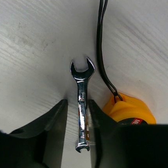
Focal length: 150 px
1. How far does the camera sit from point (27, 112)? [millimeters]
151 millimeters
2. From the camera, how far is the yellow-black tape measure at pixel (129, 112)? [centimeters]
13.3 centimeters
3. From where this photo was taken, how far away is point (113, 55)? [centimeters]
12.6 centimeters
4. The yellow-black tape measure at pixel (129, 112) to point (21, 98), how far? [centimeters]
10.0 centimeters
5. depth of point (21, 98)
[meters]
0.143 meters
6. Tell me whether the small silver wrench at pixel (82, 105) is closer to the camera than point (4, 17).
No
